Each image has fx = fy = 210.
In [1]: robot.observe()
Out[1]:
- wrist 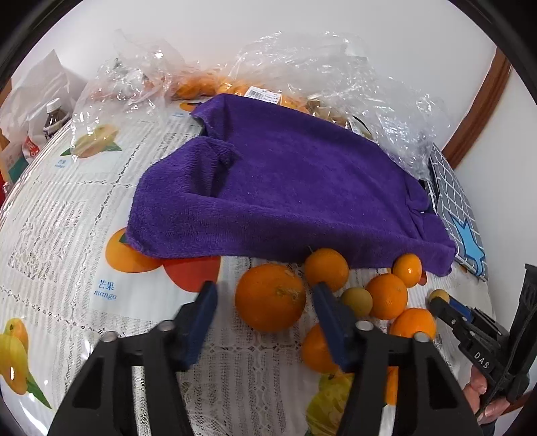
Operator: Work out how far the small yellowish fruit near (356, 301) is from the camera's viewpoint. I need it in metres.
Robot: 0.130 m
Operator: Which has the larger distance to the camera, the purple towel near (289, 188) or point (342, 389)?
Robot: the purple towel near (289, 188)
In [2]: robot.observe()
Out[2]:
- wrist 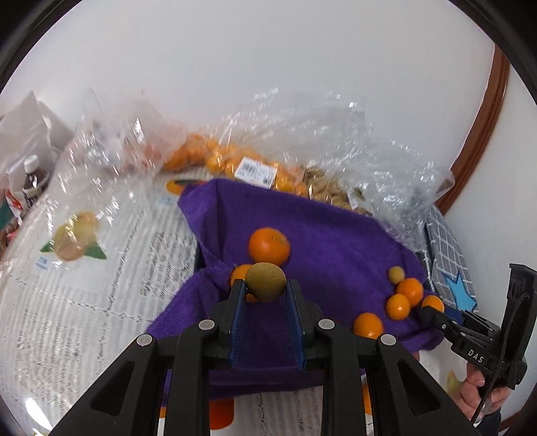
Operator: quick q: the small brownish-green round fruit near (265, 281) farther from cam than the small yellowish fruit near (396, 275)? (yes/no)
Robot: no
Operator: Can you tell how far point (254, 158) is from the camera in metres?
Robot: 0.311 m
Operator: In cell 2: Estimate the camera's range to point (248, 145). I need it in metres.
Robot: 0.309 m
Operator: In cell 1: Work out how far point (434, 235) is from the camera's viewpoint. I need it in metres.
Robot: 0.224 m
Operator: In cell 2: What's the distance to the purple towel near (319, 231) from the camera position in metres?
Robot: 0.283 m
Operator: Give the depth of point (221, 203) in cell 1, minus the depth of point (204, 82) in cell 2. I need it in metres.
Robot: -0.165 m
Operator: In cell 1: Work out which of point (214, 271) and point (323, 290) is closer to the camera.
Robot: point (323, 290)
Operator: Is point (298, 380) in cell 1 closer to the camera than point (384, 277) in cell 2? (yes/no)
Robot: yes
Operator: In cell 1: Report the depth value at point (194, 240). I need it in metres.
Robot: 0.128 m
